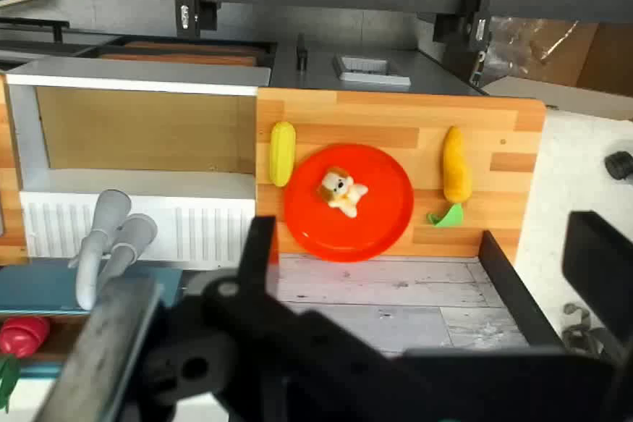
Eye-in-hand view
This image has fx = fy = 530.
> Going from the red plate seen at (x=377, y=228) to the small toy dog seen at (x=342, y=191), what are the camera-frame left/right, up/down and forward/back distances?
left by 4.9 centimetres, up by 5.3 centimetres and back by 4.8 centimetres
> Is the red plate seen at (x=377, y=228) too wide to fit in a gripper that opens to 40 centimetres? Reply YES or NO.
NO
